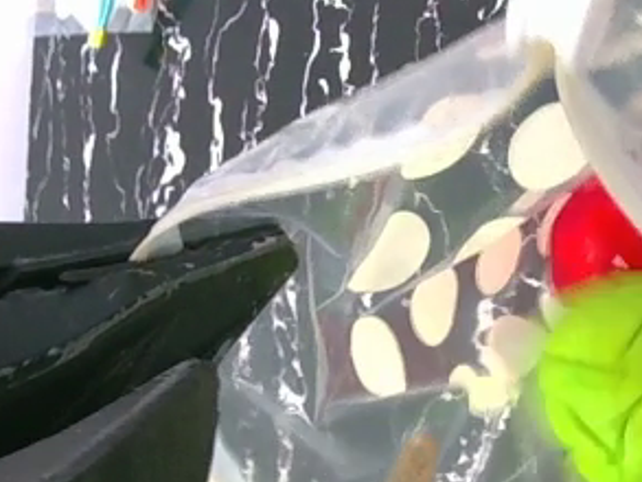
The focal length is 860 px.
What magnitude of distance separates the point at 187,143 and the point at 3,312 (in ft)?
1.653

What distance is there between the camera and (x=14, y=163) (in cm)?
85.6

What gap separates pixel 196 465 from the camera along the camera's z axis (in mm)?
141

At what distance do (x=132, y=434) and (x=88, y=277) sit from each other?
6.1cm

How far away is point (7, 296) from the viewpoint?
16.1cm

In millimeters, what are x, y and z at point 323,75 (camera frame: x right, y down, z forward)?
(3, -102, 541)

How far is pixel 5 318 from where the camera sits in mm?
149

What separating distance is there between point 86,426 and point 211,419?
36mm

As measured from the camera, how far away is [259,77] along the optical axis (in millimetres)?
588

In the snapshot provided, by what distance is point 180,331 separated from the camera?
0.175 meters

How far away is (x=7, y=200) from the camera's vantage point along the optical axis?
861 millimetres

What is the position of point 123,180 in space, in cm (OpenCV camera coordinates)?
(-15.2, -4.7, 70.8)

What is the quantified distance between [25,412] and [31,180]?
71.8 cm

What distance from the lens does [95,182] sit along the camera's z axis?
743 mm

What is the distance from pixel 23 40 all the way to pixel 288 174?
2.471 feet

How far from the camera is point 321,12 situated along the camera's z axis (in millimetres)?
546

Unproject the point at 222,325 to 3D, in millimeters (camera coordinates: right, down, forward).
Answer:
(-20, 18, 185)
